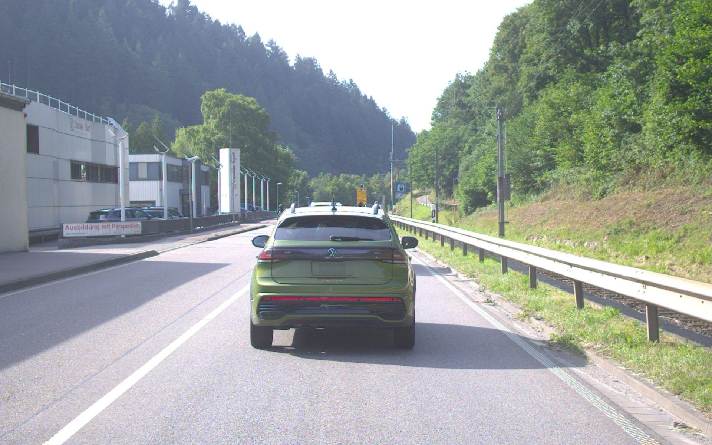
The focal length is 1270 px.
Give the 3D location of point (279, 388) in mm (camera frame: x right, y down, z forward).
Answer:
(-614, 1406, 10575)

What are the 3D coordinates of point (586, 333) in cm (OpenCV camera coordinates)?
(258, 127, 1405)

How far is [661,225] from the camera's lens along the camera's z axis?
46.5 m

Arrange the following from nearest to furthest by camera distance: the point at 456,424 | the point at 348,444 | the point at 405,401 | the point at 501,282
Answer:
the point at 348,444, the point at 456,424, the point at 405,401, the point at 501,282

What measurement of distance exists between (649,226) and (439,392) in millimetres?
38848

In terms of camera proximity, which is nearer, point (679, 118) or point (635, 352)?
point (635, 352)

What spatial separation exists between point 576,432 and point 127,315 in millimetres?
9746

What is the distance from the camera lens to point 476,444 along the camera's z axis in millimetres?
8236

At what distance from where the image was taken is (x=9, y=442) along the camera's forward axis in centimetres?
805

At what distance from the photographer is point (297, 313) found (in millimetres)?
12202

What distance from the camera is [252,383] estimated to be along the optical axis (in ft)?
35.6

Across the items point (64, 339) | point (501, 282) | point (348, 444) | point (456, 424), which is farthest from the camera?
point (501, 282)

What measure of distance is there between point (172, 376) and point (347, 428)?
9.56ft

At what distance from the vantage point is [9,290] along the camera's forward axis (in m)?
20.9

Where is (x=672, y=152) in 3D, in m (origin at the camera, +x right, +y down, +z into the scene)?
(14.38, -2.92, 57.37)

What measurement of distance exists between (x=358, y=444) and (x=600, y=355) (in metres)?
5.04

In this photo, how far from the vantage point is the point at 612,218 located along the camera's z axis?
57.3m

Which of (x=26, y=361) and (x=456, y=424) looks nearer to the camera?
(x=456, y=424)

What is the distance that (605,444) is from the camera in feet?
26.4

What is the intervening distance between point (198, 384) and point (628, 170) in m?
56.8

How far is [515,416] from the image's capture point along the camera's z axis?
910 centimetres

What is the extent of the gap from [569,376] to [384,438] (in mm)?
3409

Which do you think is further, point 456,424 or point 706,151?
point 706,151
